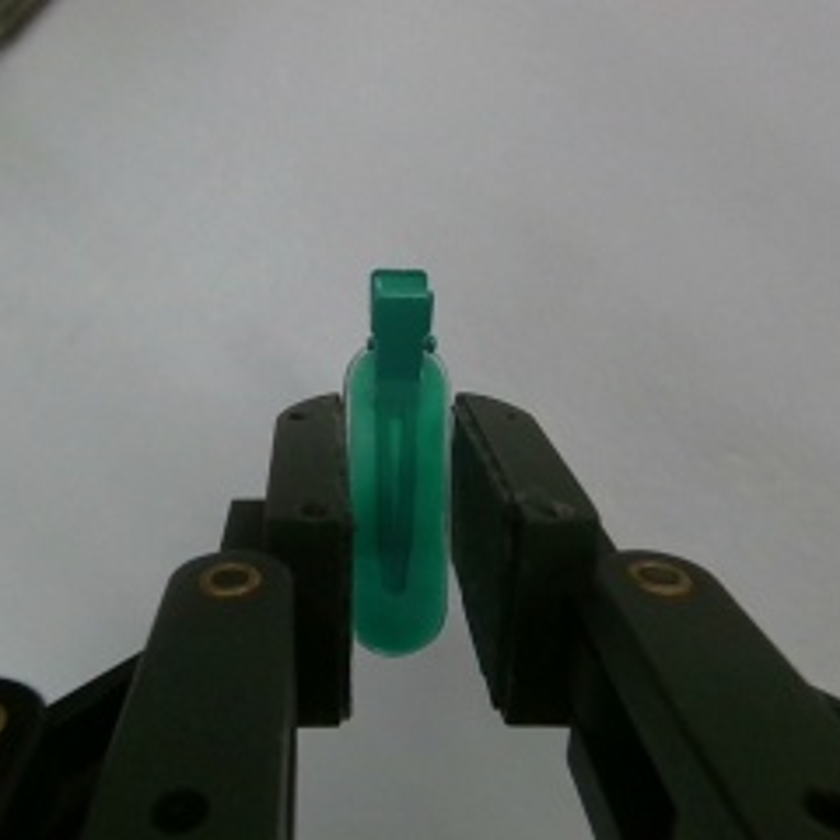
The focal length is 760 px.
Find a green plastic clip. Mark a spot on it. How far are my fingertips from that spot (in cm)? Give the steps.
Where the fingertips would meet: pixel (397, 478), depth ≈ 11.2 cm
Green plastic clip: pixel (397, 376), depth ≈ 9.5 cm
Forward = object depth − fingertip depth = 9.5 − 11.2 = -1.7 cm
Right of the fingertips ≈ -0.1 cm
Down from the fingertips ≈ -1.4 cm
Total distance = √(forward² + right² + down²) = √((-1.7)² + (-0.1)² + (-1.4)²) = 2.2 cm
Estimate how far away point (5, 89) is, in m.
0.19
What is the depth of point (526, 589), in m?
0.08
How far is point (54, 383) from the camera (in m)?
0.18
